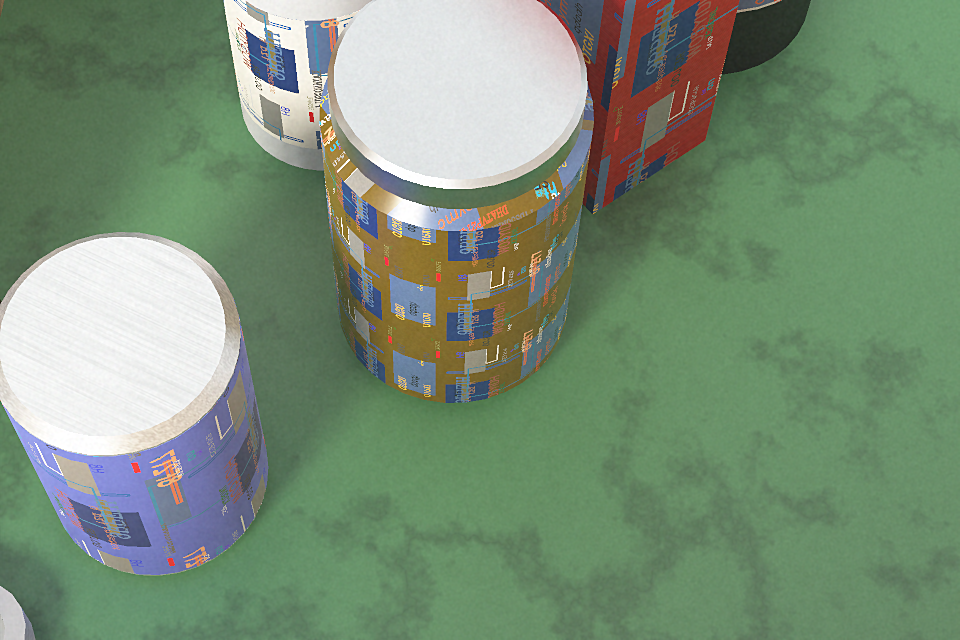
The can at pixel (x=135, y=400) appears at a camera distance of 51.7 cm.
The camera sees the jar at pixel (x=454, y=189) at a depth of 51.4 cm.
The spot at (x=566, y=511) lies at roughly 62.2 cm from the camera.
